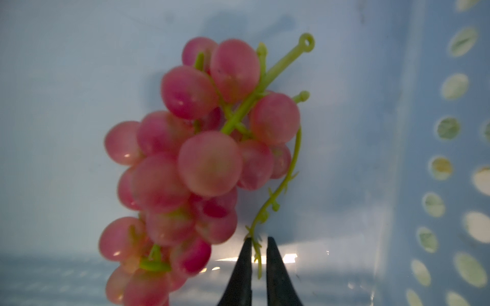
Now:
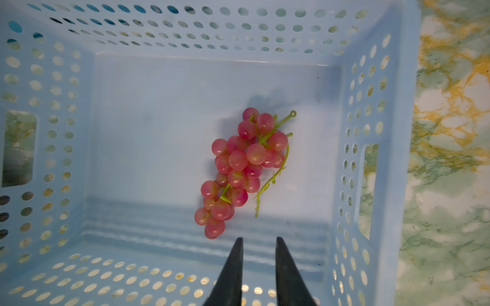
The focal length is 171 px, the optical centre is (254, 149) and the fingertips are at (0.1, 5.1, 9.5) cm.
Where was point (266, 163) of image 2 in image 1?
[251, 178]
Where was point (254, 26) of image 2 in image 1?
out of view
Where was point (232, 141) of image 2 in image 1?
[153, 126]
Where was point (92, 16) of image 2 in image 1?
out of view
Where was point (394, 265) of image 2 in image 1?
out of view
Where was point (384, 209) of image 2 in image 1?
out of view
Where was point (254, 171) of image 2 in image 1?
[217, 203]
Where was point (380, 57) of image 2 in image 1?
out of view
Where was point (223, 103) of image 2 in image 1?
[148, 30]
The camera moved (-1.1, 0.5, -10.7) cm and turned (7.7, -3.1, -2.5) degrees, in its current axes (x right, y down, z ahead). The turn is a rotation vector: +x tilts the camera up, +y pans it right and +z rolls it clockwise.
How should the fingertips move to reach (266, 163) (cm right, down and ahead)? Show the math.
Same point in image 1: (251, 178)
Lens distortion: small
Without the rotation = (251, 178) rotated by (-7.7, 3.1, 2.5) degrees = (259, 202)
Disparity in y = 202 - 163 = 39 px
Pixels from centre = 202 - 149 = 53 px
Depth = (focal length · move down - pixels from centre · move ahead) / disparity = (171 · 0.5 - 53 · (-10.7)) / 39 = (85.5 - (-567.1)) / 39 = 652.6 / 39 = 16.7 cm
Right of the camera ≈ 1.2 cm
Down from the camera ≈ 1.2 cm
Offset = (right, down, depth) - fingertips = (1.2, 1.2, 16.7) - (0.1, 5.1, 9.5) = (1.1, -3.9, 7.2) cm
If I closed now, would that point be between the fingertips? no
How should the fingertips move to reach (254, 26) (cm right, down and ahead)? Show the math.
Same point in image 1: out of view, so can't triangulate
Depth ≈ 15.2 cm
Right of the camera ≈ 0.0 cm
Down from the camera ≈ -10.2 cm
Offset = (right, down, depth) - fingertips = (0.0, -10.2, 15.2) - (0.1, 5.1, 9.5) = (-0.1, -15.3, 5.7) cm
If I closed now, would that point be between the fingertips? no
